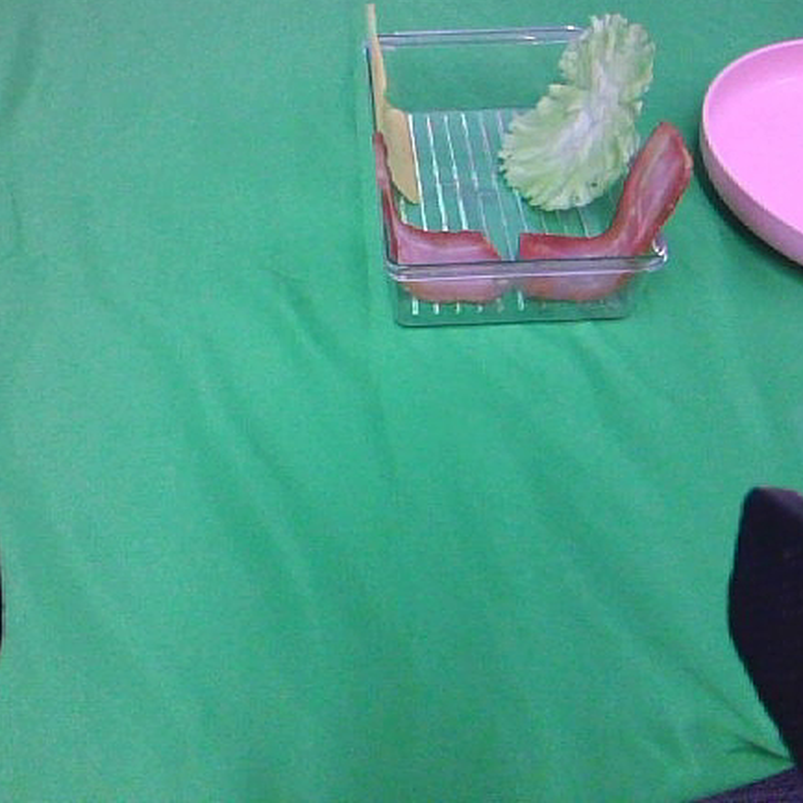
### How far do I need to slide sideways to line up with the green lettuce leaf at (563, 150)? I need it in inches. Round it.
right by 5

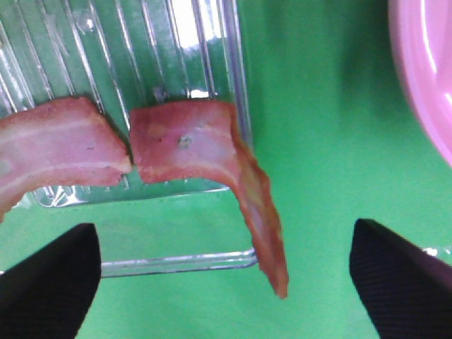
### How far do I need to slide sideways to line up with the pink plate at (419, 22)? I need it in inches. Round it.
right by 3

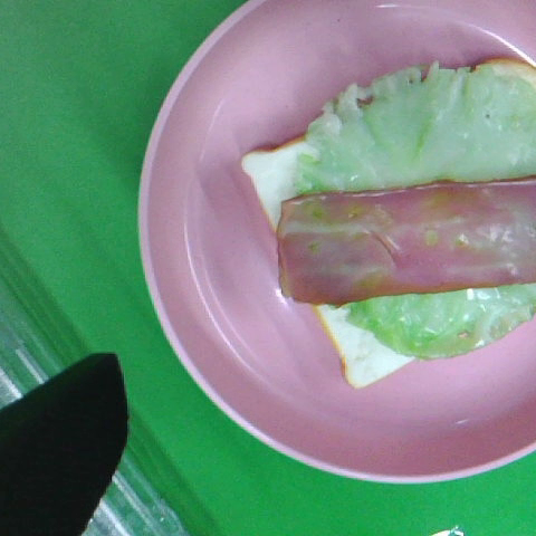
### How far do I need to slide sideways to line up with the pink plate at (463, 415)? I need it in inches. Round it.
right by 2

